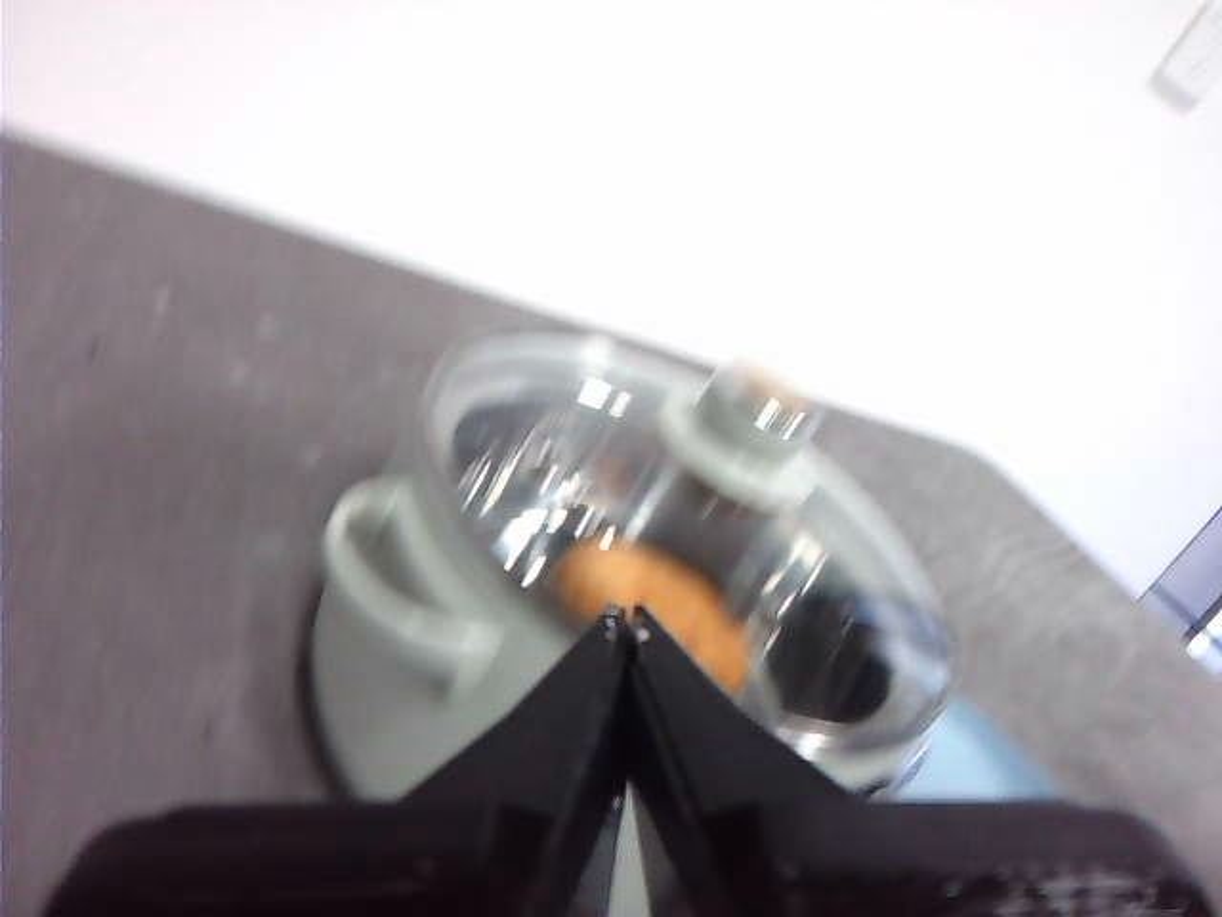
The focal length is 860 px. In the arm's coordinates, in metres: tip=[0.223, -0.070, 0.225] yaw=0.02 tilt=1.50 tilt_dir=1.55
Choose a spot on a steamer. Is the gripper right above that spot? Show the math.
Steamer: pixel (411, 660)
Where the gripper would land: below the image
Error right in the image: about -0.020 m
Error up in the image: about 0.119 m
Image right, in the arm's axes = (cos(yaw), sin(yaw)) = (cos(0.02), sin(0.02)) = (1.000, 0.020)
Image up, in the arm's axes = (-sin(yaw), cos(yaw)) = (-0.020, 1.000)
Move = error right * image right + error up * image up = -0.020 * (1.000, 0.020) + 0.119 * (-0.020, 1.000) = (-0.022, 0.119) m
New position = tip + move = (0.223, -0.070) + (-0.022, 0.119) = (0.201, 0.049) m
Distance to move = sqrt((-0.022)^2 + 0.119^2) = 0.121 m
Lined up (within 0.02 m)? 0.121 >= 0.02, so no
